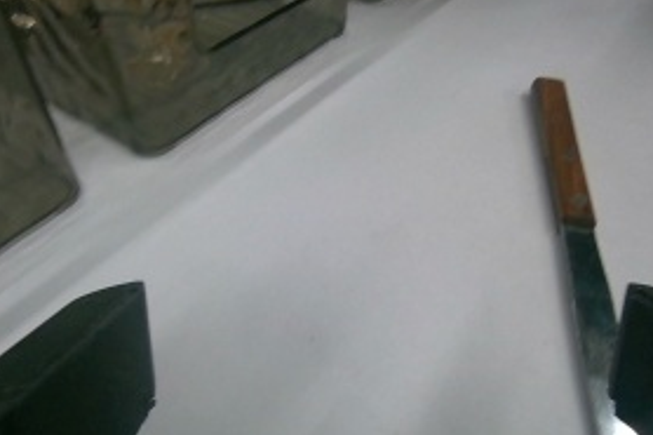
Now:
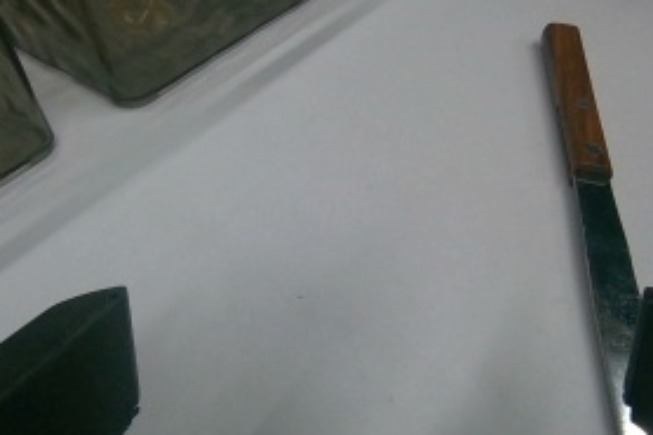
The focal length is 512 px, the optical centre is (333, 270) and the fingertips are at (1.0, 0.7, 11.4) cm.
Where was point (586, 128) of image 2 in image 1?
[571, 179]
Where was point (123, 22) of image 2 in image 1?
[144, 76]
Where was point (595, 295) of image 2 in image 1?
[581, 337]
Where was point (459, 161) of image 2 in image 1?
[454, 209]
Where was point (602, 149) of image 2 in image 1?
[586, 200]
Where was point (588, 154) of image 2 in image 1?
[573, 204]
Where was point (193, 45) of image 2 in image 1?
[208, 97]
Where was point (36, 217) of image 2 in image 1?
[65, 263]
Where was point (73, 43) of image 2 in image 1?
[97, 95]
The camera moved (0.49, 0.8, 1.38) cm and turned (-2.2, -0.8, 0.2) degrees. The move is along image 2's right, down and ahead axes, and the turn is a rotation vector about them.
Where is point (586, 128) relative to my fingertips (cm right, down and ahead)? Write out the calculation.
In image 1: (571, 179)
Lens distortion: small
Corrected for the turn = (571, 179) rotated by (2.2, 0.8, -0.2) degrees = (581, 157)
Parallax in y = 157 − 128 = 29 px
Pixels from centre = 157 − 270 = -113 px
Depth = (focal length × move down − pixels from centre × move ahead) ÷ parallax = (512 × 0.8 − (-113) × 1.38) ÷ 29 = (409.6 − (-155.94)) ÷ 29 = 565.54 ÷ 29 = 19.5 cm
Right of the camera = (x − centre x) × depth ÷ focal length = (586 − 333) × 19.5 ÷ 512 = 9.6 cm
Down from the camera = (y − centre y) × depth ÷ focal length = (128 − 270) × 19.5 ÷ 512 = -5.4 cm
Offset = (right, down, depth) − fingertips = (9.6, -5.4, 19.5) − (1.0, 0.7, 11.4) = (8.6, -6.1, 8.1) cm
Between the fingers? no
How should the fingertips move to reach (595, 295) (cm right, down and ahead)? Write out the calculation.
In image 1: (581, 337)
Lens distortion: small
Corrected for the turn = (581, 337) rotated by (2.2, 0.8, -0.2) degrees = (589, 317)
Parallax in y = 317 − 295 = 22 px
Pixels from centre = 317 − 270 = 47 px
Depth = (focal length × move down − pixels from centre × move ahead) ÷ parallax = (512 × 0.8 − 47 × 1.38) ÷ 22 = (409.6 − 64.86) ÷ 22 = 344.74 ÷ 22 = 15.7 cm
Right of the camera = (x − centre x) × depth ÷ focal length = (595 − 333) × 15.7 ÷ 512 = 8.0 cm
Down from the camera = (y − centre y) × depth ÷ focal length = (295 − 270) × 15.7 ÷ 512 = 0.8 cm
Offset = (right, down, depth) − fingertips = (8.0, 0.8, 15.7) − (1.0, 0.7, 11.4) = (7.0, 0.1, 4.3) cm
Between the fingers? no
